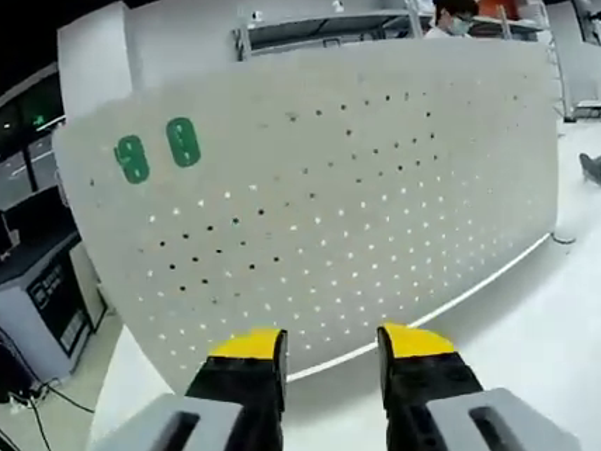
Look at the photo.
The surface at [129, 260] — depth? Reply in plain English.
263 mm or so.
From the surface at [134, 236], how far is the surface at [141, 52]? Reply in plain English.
They're about 2719 mm apart.
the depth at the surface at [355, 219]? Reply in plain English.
It's roughly 308 mm from the lens.
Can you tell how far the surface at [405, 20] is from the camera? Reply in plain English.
The surface at [405, 20] sits about 2260 mm away.
